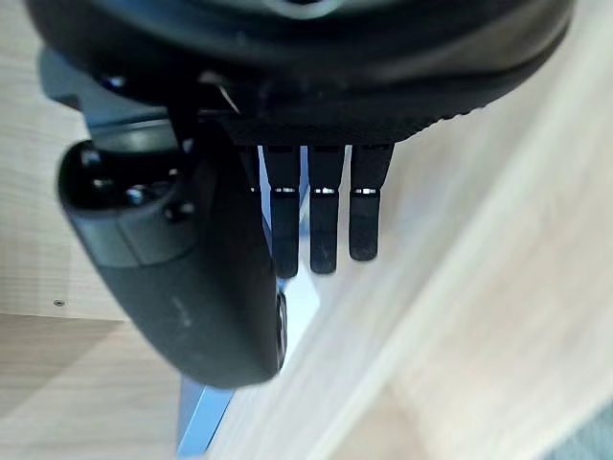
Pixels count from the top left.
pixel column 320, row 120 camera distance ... 6.1 cm.
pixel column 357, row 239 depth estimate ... 13.1 cm.
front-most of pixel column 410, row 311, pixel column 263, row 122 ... Pixel column 263, row 122.
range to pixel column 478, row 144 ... 12.7 cm.
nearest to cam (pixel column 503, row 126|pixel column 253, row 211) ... Pixel column 253, row 211.
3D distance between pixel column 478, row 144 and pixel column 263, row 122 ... 10.6 cm.
